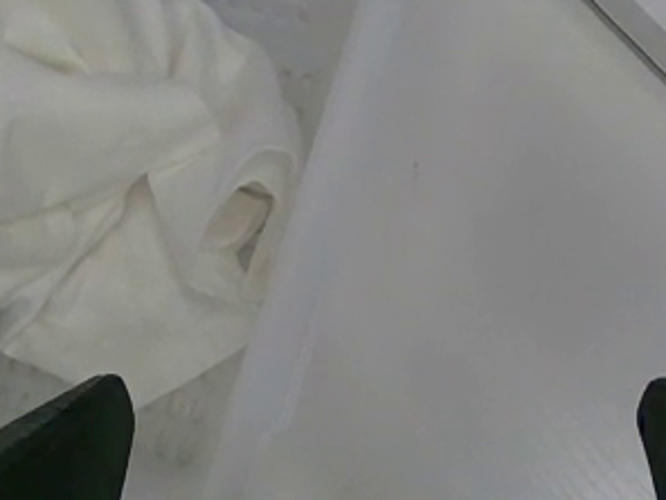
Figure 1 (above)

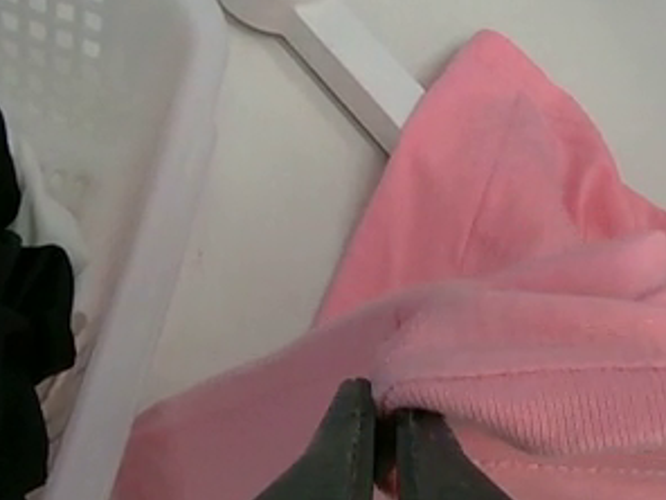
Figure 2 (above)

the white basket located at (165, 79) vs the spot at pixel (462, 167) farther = the spot at pixel (462, 167)
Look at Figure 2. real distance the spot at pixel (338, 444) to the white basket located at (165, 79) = 10 inches
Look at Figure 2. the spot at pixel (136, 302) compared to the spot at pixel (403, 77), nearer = the spot at pixel (136, 302)
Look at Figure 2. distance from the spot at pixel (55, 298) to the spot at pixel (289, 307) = 5 inches
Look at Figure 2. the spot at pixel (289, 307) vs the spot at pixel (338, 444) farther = the spot at pixel (289, 307)
